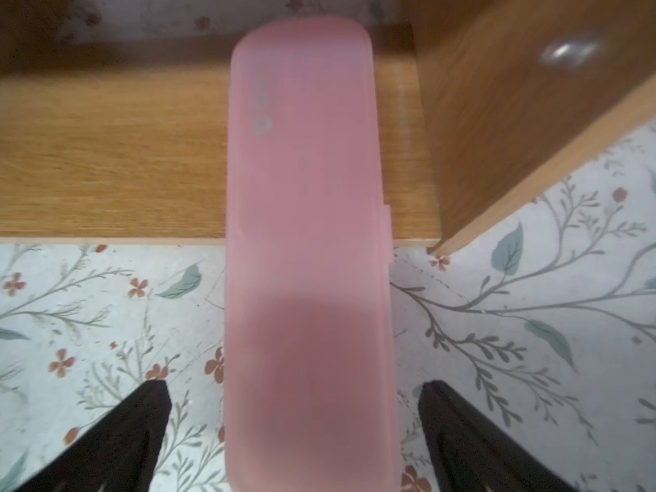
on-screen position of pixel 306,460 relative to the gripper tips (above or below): Below.
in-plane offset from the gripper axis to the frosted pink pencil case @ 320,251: Right 1 cm / up 3 cm.
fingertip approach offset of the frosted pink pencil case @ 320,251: 5 cm.
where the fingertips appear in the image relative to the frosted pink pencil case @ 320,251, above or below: Below.
